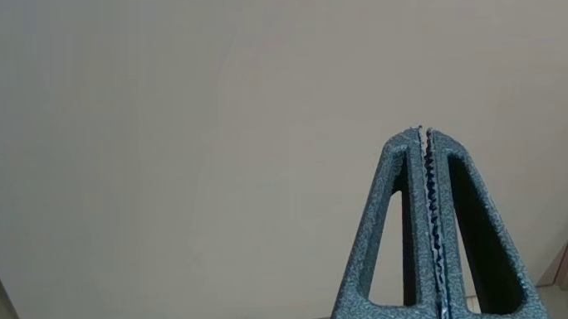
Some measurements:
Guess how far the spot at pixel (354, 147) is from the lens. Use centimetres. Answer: ~74.4 cm
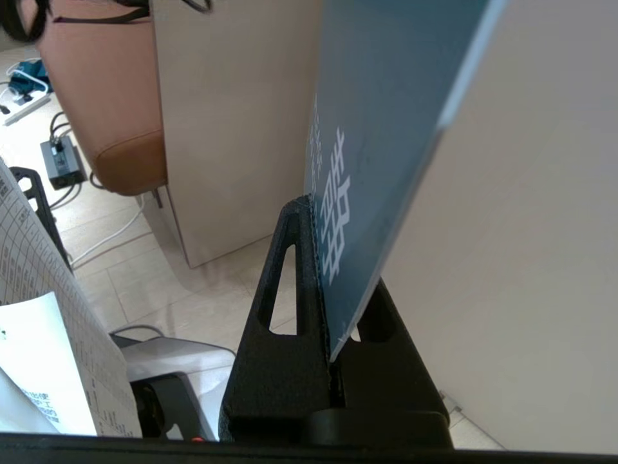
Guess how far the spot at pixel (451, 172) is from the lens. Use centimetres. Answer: ~56.0 cm
